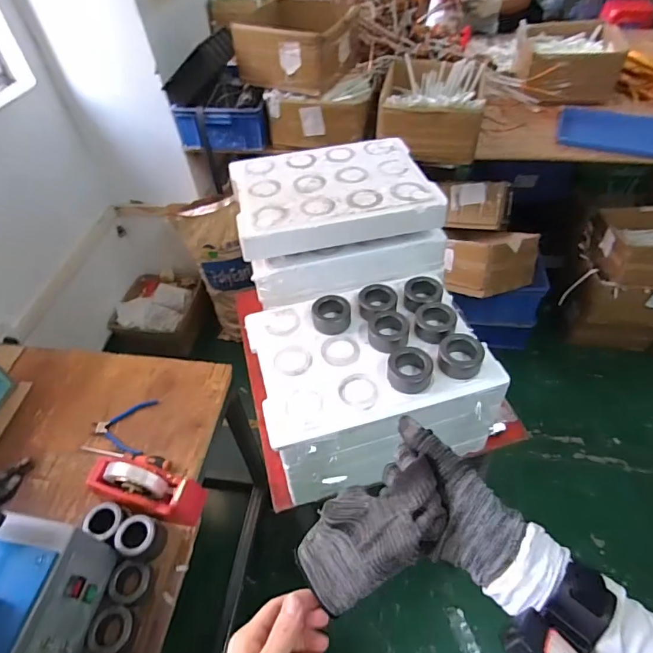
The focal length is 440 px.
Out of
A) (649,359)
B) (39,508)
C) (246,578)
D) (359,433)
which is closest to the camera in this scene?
(359,433)

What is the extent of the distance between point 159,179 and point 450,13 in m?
1.50

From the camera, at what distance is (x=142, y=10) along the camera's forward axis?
1272mm

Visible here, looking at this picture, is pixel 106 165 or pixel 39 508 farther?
pixel 106 165

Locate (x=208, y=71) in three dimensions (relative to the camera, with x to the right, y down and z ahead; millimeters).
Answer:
(-361, -781, 1353)

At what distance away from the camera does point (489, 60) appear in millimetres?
1708

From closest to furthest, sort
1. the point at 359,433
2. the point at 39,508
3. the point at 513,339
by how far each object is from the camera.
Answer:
1. the point at 359,433
2. the point at 39,508
3. the point at 513,339

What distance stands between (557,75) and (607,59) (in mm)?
147

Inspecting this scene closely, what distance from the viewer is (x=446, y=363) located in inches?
27.36

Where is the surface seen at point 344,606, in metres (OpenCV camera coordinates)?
(0.015, 0.235, 0.376)

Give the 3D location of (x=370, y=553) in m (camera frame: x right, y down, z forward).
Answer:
(0.036, 0.187, 0.368)

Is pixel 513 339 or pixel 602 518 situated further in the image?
pixel 513 339

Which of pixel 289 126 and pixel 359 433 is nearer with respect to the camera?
pixel 359 433

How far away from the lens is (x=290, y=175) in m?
0.89

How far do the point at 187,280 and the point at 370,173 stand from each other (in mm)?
1345

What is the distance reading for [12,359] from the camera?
3.588ft

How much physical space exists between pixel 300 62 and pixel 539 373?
4.430ft

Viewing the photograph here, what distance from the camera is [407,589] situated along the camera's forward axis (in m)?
1.31

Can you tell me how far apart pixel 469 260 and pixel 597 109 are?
721mm

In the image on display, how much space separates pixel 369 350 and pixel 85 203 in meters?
1.43

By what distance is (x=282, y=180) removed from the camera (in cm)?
87.8

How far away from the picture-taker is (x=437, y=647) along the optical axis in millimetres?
1217

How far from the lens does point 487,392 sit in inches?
27.71
